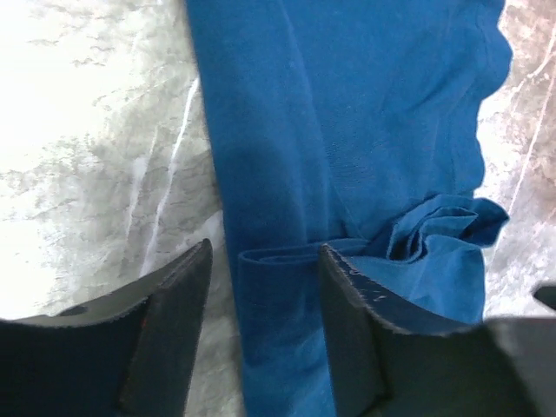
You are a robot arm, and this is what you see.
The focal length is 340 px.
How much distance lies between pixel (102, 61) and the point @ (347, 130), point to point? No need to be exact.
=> 12 cm
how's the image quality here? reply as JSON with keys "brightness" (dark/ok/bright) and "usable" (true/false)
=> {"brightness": "ok", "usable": true}
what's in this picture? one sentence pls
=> A wrist-camera view of dark gripper fingers over a rumpled, folded blue cloth lying on a pale, marbled surface.
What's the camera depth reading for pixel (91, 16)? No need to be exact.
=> 13 cm
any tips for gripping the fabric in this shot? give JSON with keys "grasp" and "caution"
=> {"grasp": "pinch a raised fold or edge between the fingertips", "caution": "it's soft and floppy, so lift slowly and expect it to change shape"}
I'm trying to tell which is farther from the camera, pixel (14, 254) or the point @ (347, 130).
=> the point @ (347, 130)
